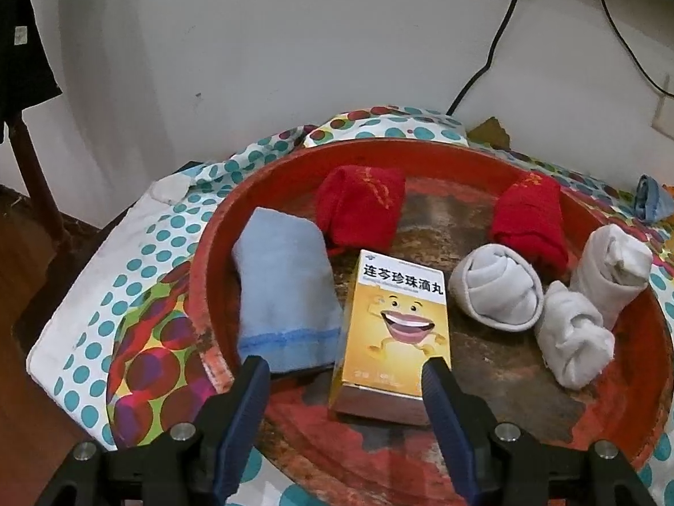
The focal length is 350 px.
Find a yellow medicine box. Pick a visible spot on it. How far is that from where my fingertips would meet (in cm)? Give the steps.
Where the fingertips would meet: pixel (343, 359), depth ≈ 13.1 cm
Yellow medicine box: pixel (395, 313), depth ≈ 17.0 cm
Ahead = object depth - fingertip depth = 17.0 - 13.1 = 3.9 cm
Right of the fingertips ≈ 2.5 cm
Down from the fingertips ≈ -1.2 cm
Straight-line distance = sqrt(ahead^2 + right^2 + down^2) = sqrt(3.9^2 + 2.5^2 + (-1.2)^2) = 4.8 cm
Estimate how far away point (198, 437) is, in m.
0.07
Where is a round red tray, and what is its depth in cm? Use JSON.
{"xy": [383, 474], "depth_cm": 14.2}
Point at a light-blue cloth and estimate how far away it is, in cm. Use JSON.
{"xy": [291, 316], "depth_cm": 17.0}
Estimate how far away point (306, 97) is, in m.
0.50
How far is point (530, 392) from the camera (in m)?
0.17
